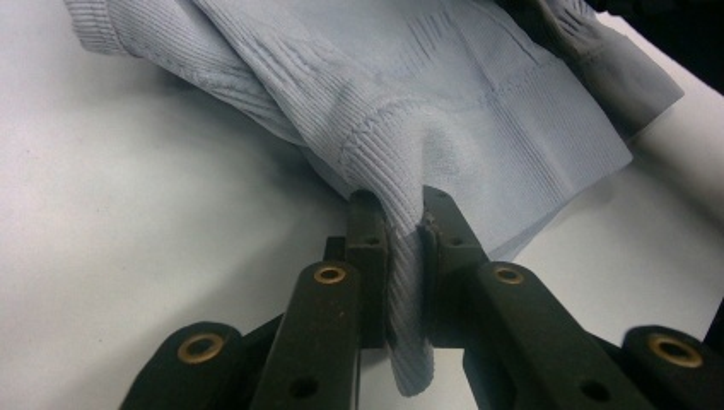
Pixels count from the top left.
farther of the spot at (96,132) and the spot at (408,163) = spot at (96,132)
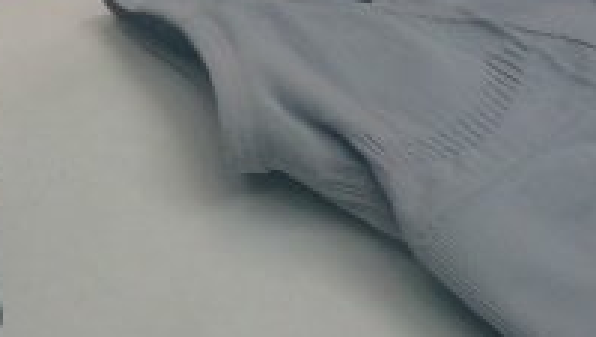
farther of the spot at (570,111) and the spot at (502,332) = spot at (570,111)
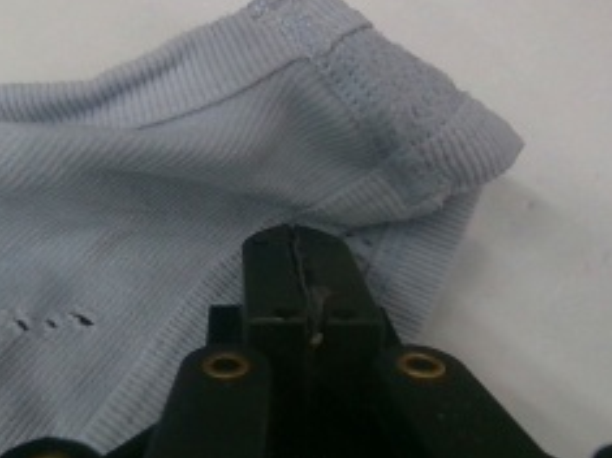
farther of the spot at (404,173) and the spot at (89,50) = spot at (89,50)
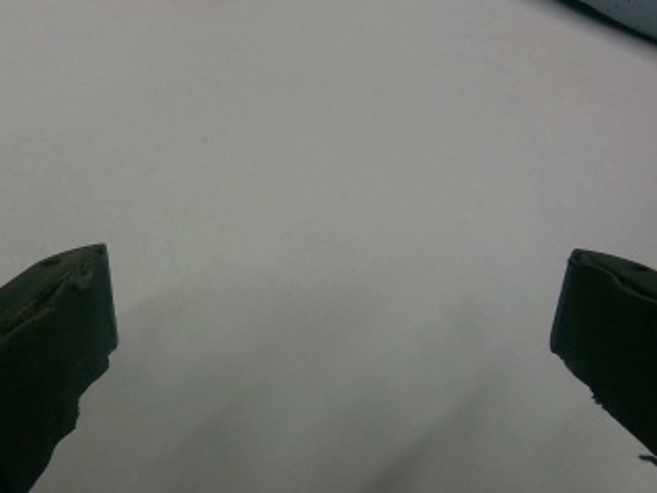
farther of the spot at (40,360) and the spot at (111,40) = spot at (111,40)
